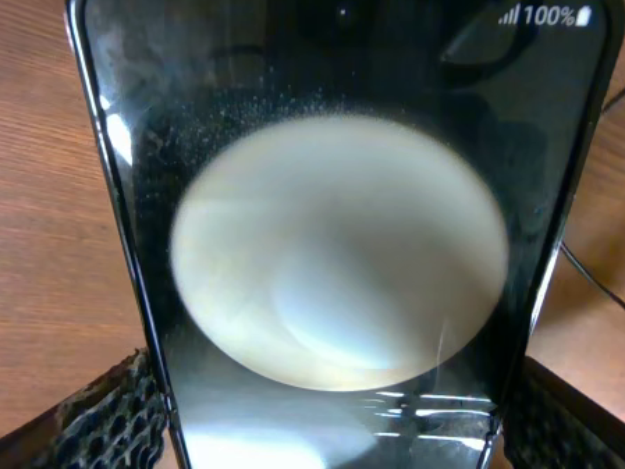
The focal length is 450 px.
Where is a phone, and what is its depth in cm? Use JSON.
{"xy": [347, 112], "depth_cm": 6.1}
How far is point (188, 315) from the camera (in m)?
0.078
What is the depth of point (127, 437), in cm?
7.7
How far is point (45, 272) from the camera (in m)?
0.230
